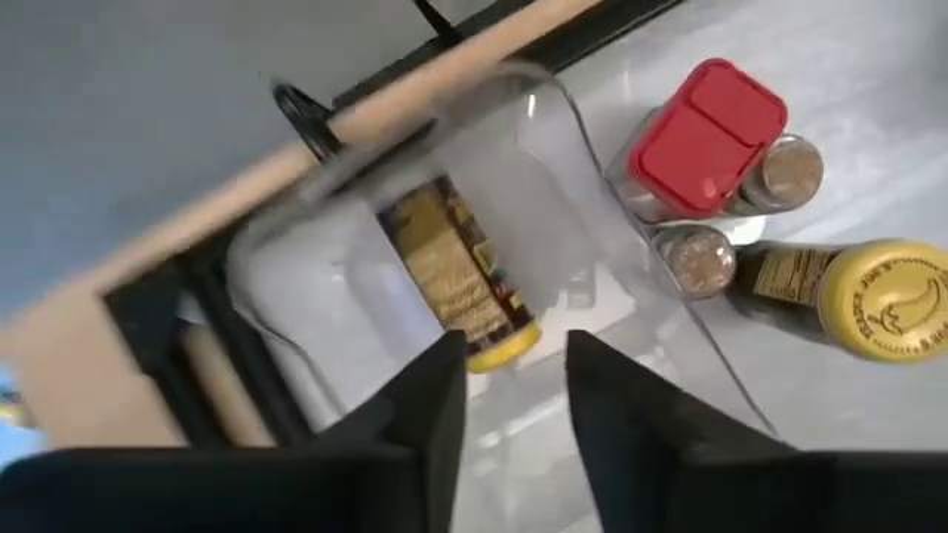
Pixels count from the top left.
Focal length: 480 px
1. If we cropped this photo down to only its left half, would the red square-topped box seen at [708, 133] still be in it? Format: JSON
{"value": "no"}
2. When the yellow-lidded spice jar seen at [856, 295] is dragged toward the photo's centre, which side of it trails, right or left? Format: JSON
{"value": "right"}
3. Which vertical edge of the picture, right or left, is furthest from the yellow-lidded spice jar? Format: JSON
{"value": "left"}
